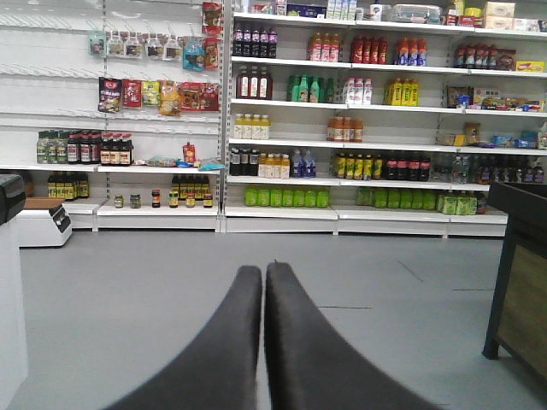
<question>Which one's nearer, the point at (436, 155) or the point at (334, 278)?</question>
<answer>The point at (334, 278)</answer>
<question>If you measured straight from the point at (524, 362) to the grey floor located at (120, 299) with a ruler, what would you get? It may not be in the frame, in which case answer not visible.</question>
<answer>Around 1.75 m</answer>
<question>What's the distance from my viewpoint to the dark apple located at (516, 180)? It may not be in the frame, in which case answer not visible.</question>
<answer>not visible</answer>
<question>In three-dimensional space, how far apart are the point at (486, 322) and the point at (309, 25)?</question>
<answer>Around 2.25 m</answer>
